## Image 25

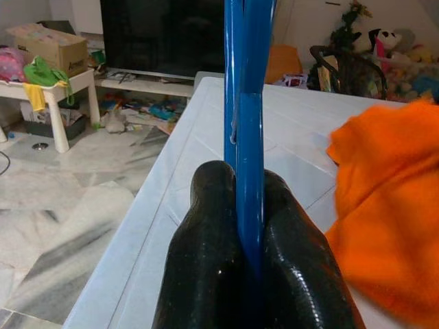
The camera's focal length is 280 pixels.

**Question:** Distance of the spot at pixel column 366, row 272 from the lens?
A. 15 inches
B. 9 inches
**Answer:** B.

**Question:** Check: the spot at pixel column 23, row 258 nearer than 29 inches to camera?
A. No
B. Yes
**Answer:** A.

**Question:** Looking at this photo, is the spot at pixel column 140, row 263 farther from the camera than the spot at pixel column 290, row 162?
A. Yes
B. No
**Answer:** B.

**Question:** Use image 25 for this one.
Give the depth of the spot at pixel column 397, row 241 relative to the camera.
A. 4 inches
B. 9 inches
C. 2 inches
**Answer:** B.

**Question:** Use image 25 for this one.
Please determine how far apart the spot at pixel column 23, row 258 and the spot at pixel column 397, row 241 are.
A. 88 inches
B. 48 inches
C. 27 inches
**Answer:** B.

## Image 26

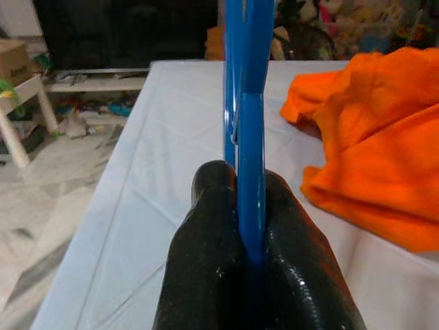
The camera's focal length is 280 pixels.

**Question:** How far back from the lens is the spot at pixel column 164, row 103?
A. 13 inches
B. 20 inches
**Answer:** B.

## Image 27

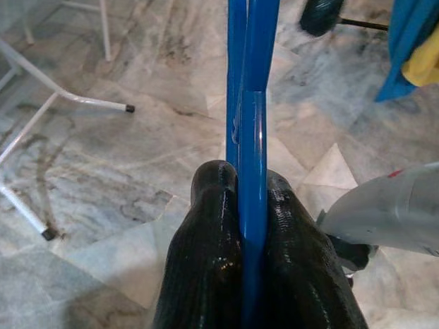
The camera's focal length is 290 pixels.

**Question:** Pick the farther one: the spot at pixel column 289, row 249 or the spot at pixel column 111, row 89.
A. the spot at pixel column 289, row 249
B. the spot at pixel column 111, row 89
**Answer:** B.

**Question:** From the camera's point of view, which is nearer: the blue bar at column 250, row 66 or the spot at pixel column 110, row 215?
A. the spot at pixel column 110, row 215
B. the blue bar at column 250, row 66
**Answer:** B.

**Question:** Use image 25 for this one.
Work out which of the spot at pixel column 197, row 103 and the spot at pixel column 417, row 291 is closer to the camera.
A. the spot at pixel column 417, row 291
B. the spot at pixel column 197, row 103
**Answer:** A.

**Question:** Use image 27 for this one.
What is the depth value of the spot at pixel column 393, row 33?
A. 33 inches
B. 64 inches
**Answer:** A.

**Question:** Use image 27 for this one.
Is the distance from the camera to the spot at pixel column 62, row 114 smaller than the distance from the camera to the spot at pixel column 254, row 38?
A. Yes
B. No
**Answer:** B.

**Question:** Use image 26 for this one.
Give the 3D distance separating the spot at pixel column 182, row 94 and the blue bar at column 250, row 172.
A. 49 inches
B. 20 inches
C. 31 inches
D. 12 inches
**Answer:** B.

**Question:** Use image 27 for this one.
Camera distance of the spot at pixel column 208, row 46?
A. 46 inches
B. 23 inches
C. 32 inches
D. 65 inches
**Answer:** A.

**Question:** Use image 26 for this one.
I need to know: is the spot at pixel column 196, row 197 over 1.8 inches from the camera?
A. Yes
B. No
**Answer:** A.

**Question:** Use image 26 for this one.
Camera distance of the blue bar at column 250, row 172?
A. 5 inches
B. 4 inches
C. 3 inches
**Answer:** C.

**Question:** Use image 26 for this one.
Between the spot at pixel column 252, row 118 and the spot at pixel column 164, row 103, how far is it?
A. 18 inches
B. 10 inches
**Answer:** A.

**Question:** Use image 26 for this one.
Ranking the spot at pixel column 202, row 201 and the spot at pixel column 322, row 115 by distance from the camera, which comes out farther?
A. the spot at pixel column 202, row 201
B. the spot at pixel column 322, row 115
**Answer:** B.

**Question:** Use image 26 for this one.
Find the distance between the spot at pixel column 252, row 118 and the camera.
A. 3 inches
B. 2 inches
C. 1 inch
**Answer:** A.

